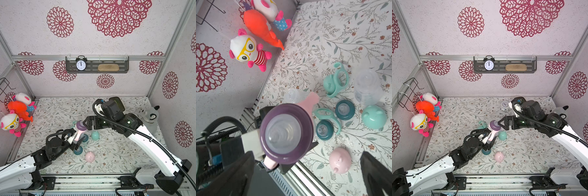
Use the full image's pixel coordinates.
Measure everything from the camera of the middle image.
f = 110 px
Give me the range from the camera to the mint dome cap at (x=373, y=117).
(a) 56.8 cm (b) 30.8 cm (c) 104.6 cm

b

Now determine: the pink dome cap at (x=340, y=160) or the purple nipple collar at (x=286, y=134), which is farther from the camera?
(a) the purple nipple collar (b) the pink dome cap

b

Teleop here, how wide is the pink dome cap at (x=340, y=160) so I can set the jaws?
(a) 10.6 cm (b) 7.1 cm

b

